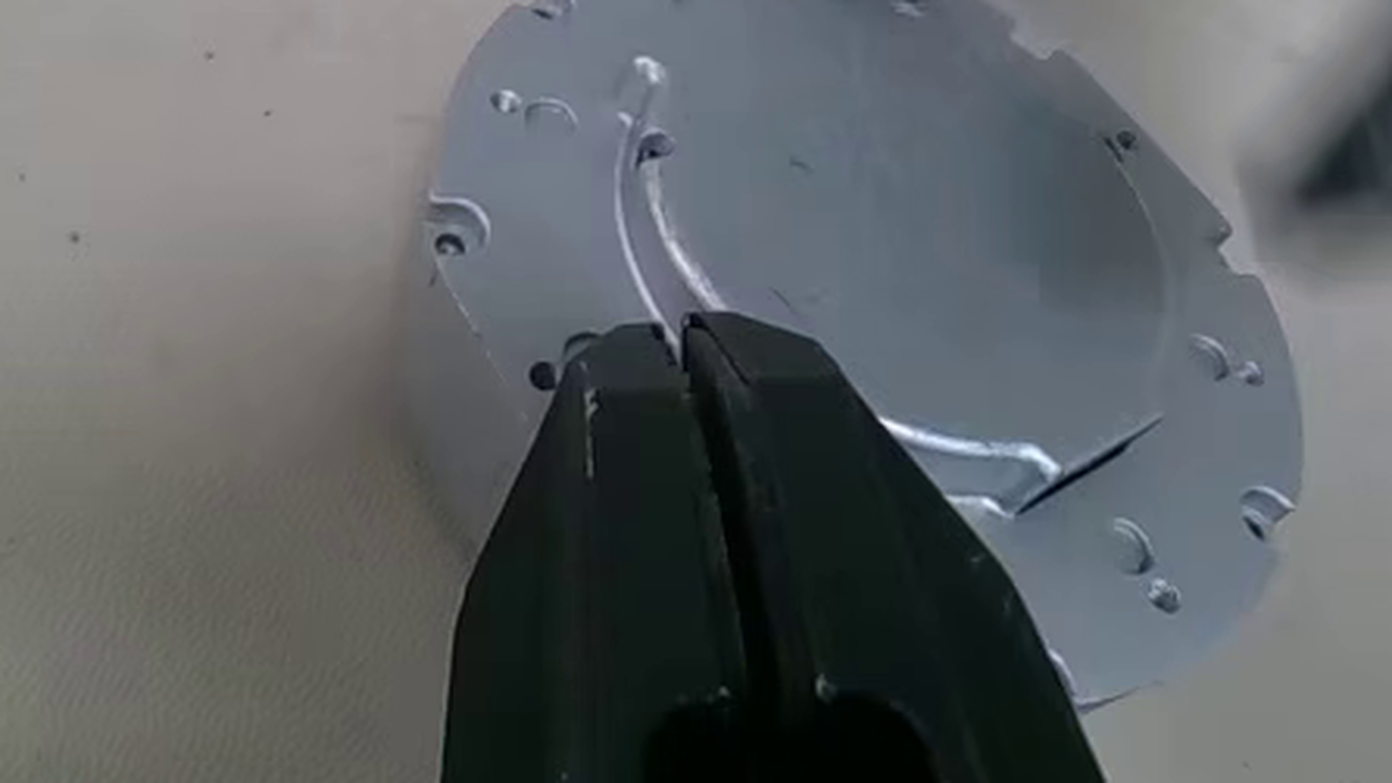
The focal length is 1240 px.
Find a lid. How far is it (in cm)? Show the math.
Location: (866, 276)
Edge pixels: (428, 178), (1299, 424)
Size in the image = sqrt((1299 - 428)^2 + (424 - 178)^2) = 905 px
Real size: about 10.0 cm
Depth = focal length * real size / size in the image = 1240 * 10.0 / 905 = 13.7 cm
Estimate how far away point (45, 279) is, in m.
0.134
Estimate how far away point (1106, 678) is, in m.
0.113
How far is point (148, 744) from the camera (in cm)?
11.3
